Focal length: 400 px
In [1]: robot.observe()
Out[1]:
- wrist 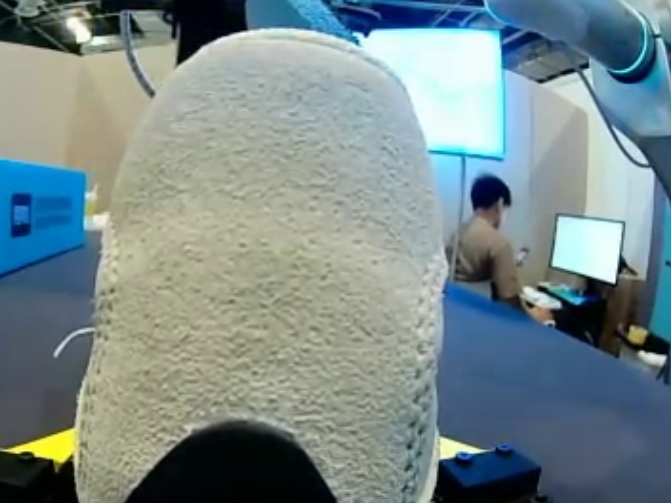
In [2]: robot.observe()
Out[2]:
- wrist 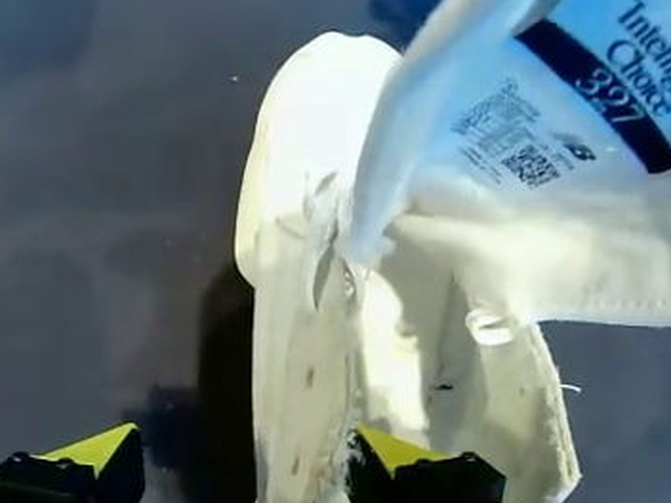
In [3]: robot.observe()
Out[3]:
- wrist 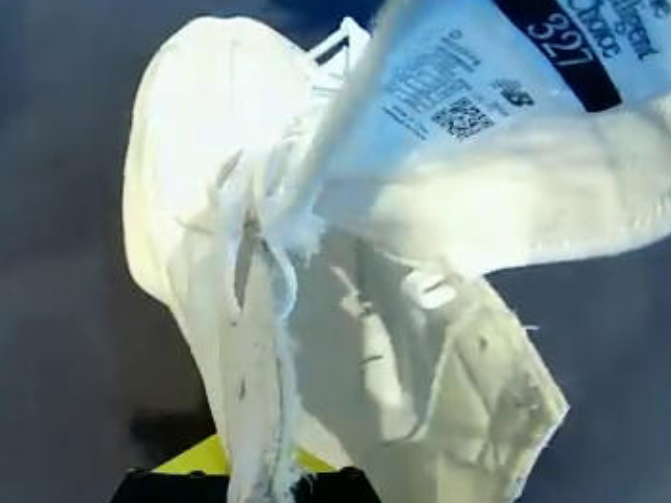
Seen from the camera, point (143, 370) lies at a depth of 0.17 m.
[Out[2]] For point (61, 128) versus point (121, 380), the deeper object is point (61, 128).
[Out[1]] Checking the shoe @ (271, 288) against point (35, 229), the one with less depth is the shoe @ (271, 288).
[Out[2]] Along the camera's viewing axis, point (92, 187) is 0.18 m out.
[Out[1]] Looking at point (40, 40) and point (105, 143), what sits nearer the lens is point (105, 143).
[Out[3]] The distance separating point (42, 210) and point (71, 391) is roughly 0.11 m.
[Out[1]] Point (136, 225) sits 0.06 m from the camera.
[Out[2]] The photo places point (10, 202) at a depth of 0.17 m.
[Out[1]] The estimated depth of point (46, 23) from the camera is 3.78 m.
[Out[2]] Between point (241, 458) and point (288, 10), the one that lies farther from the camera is point (288, 10).
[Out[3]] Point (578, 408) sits 0.20 m from the camera.
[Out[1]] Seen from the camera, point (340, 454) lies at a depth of 0.05 m.
